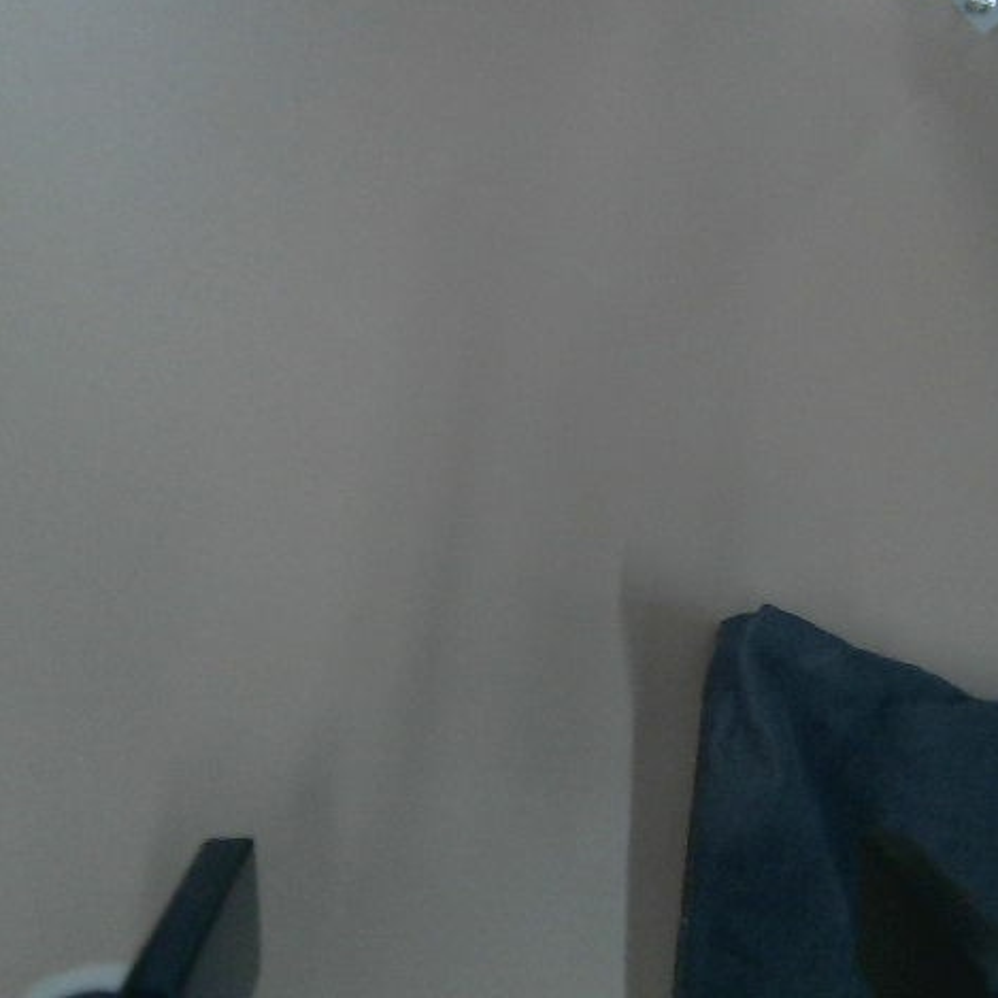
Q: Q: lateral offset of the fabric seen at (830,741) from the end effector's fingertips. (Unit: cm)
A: Close to 7.4 centimeters right.
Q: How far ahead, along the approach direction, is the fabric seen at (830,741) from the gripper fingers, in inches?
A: About 3.2 inches, forward only.
